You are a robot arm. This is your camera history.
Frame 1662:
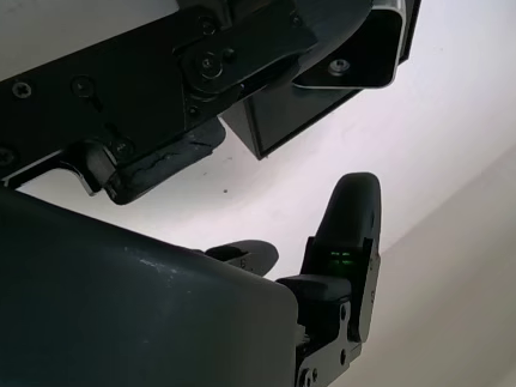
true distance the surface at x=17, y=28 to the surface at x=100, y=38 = 2.6 cm
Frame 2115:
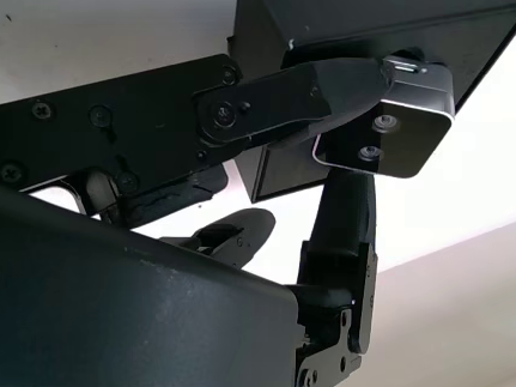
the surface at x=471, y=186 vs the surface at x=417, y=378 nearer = the surface at x=471, y=186
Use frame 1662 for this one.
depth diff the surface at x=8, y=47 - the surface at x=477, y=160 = -52.3 cm
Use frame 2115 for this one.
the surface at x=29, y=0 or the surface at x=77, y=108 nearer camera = the surface at x=77, y=108
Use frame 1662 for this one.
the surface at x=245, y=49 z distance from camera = 9.2 cm
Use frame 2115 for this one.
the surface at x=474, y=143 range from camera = 34.0 cm
